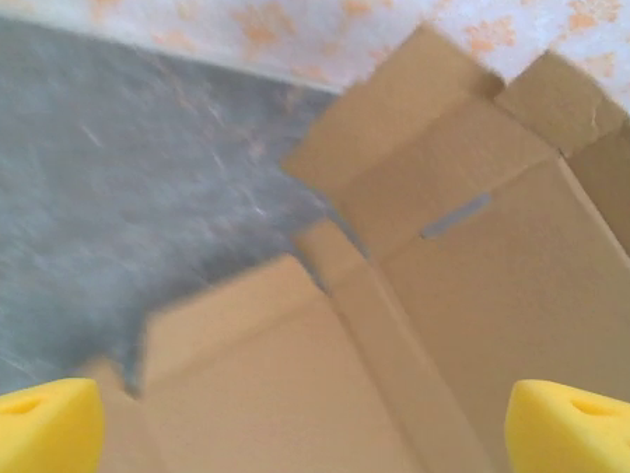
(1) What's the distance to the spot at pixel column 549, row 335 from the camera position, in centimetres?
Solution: About 31.7 cm.
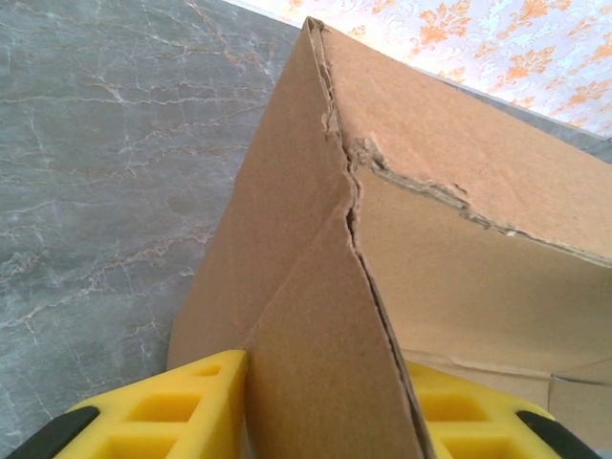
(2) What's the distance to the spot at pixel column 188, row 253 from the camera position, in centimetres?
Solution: About 20.5 cm.
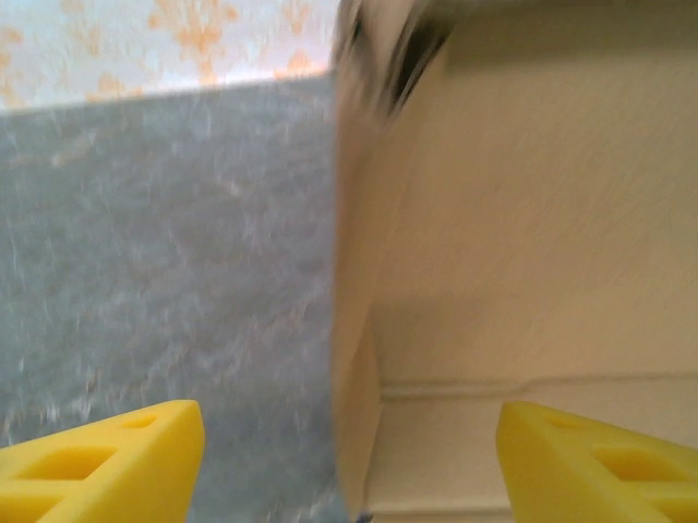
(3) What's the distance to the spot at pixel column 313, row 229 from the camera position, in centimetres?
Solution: About 24.2 cm.
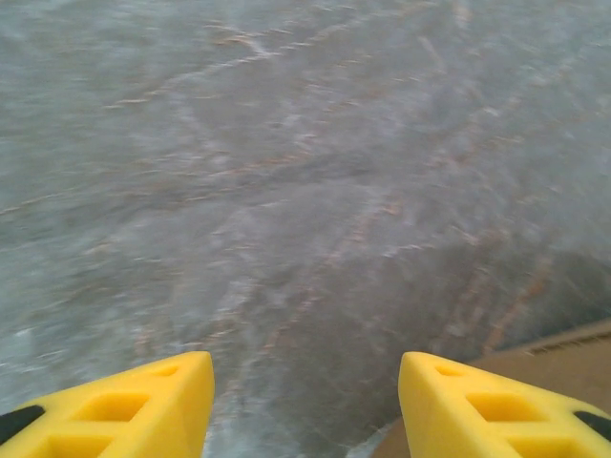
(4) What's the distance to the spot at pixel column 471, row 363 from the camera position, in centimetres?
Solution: About 18.9 cm.
